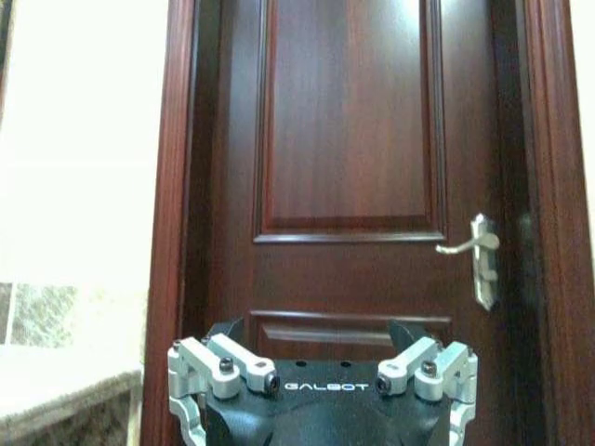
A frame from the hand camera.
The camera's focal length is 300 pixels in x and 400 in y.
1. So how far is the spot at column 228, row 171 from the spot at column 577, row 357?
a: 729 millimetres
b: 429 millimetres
a
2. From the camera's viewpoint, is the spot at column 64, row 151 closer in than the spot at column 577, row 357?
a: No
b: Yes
a
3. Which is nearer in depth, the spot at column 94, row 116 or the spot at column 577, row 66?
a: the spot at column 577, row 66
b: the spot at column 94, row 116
a
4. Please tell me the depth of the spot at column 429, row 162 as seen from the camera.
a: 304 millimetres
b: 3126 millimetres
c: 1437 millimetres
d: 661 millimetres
d
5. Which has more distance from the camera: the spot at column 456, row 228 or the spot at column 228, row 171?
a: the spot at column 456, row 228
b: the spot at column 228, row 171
b
